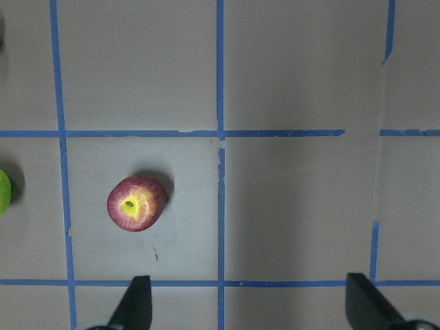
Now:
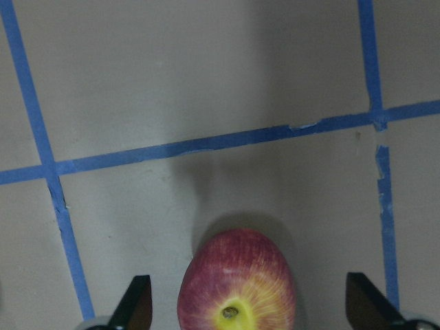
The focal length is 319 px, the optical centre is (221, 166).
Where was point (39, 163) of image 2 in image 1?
[57, 129]
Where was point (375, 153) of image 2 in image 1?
[218, 151]
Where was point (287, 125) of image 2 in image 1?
[178, 130]
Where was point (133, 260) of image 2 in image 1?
[94, 186]
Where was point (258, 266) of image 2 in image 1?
[143, 185]
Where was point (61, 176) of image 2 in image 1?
[67, 137]
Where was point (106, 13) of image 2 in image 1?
[101, 66]
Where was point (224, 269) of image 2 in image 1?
[129, 184]
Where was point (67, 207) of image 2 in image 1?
[67, 153]
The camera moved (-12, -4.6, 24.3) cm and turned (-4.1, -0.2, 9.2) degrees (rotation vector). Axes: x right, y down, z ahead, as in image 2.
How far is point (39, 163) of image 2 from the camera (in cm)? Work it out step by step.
In image 1: (57, 129)
Lens distortion: small
With the camera's turn undone = (57, 129) rotated by (4.1, 0.2, -9.2) degrees = (51, 133)
Parallax in y = 133 − 163 = -30 px
Pixels from centre = 133 − 166 = -33 px
Depth = (focal length × move down − pixels from centre × move ahead) ÷ parallax = (319 × (-4.6) − (-33) × 24.3) ÷ (-30) = (-1467.4 − (-801.9)) ÷ (-30) = -665.5 ÷ (-30) = 22.2 cm
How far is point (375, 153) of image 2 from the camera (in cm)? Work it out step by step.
In image 1: (218, 151)
Lens distortion: small
With the camera's turn undone = (218, 151) rotated by (4.1, 0.2, -9.2) degrees = (215, 129)
Parallax in x = 215 − 375 = -160 px
Pixels from centre = 215 − 221 = -6 px
Depth = (focal length × move right − pixels from centre × move ahead) ÷ parallax = (319 × (-12) − (-6) × 24.3) ÷ (-160) = (-3828 − (-145.8)) ÷ (-160) = -3682.2 ÷ (-160) = 23.0 cm
